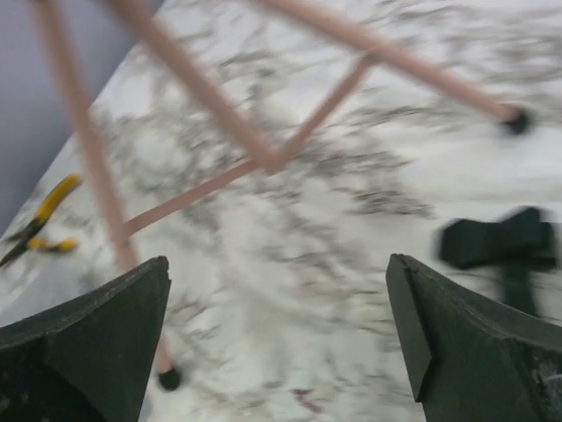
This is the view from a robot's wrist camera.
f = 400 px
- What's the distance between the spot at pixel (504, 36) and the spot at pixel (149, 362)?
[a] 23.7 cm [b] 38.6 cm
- b
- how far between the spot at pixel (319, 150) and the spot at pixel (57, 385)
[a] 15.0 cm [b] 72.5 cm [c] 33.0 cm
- c
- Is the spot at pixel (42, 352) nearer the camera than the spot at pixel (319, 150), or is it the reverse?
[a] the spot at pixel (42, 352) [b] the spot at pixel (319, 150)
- a
